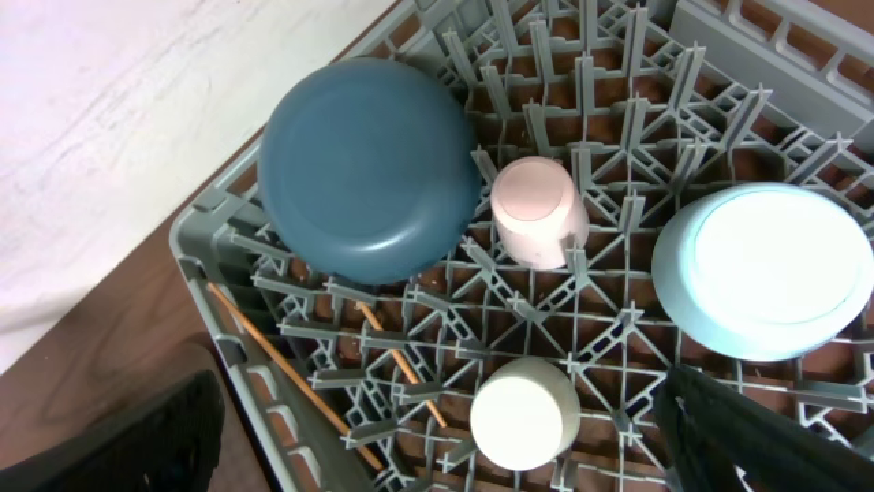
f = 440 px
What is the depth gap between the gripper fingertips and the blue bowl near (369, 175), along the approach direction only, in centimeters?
The blue bowl near (369, 175): 27.0 centimeters.

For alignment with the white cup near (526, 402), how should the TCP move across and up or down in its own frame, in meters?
The gripper should go 0.057 meters to the right and 0.131 meters down.

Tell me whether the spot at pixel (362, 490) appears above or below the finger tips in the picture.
The spot at pixel (362, 490) appears below the finger tips in the picture.

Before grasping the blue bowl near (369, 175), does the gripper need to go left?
yes

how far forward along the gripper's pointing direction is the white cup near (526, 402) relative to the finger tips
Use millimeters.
137 millimeters in the pointing direction.

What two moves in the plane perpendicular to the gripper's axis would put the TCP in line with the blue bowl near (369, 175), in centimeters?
The sideways and vertical offset from the gripper's axis to the blue bowl near (369, 175) is 5.2 centimeters to the left and 2.5 centimeters down.

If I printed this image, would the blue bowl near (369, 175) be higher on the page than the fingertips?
Yes.

